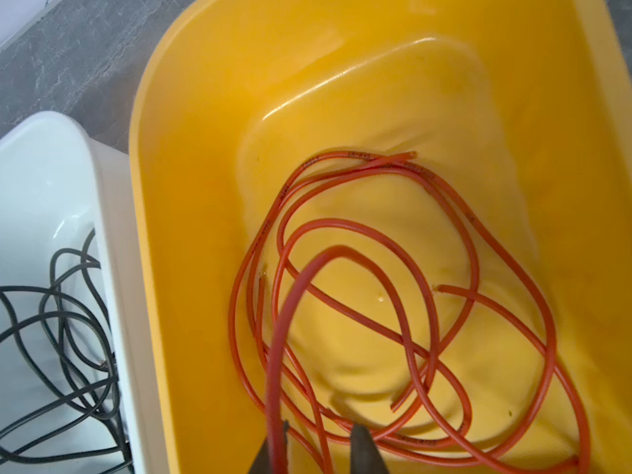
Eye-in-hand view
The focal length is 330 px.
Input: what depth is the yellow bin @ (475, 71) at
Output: I'd say 142 millimeters.
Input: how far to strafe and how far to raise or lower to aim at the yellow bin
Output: Shift 71 millimeters right and 91 millimeters up.
